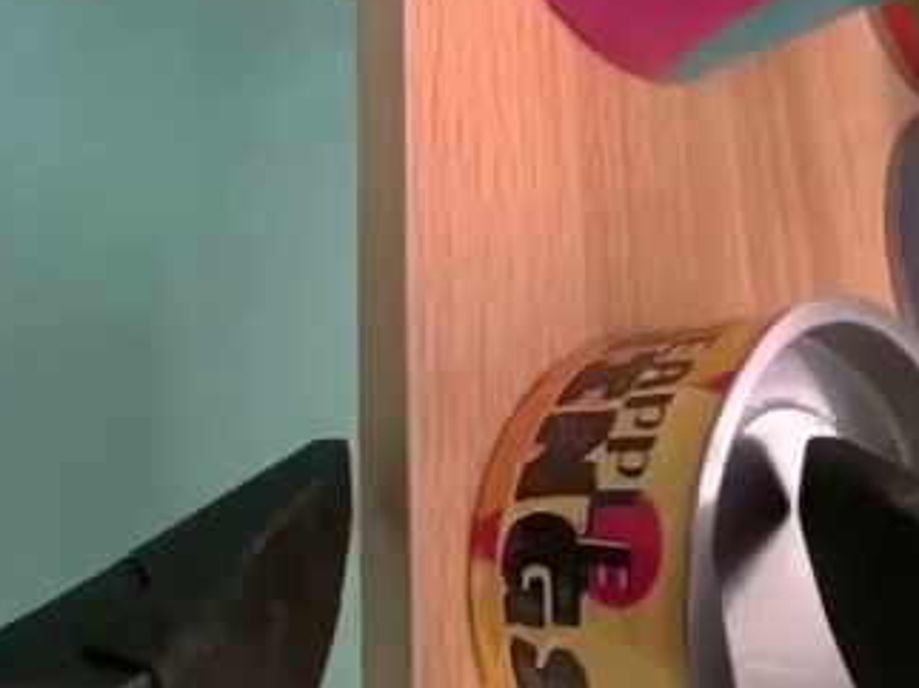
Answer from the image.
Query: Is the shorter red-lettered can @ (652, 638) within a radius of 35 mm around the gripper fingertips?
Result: Yes.
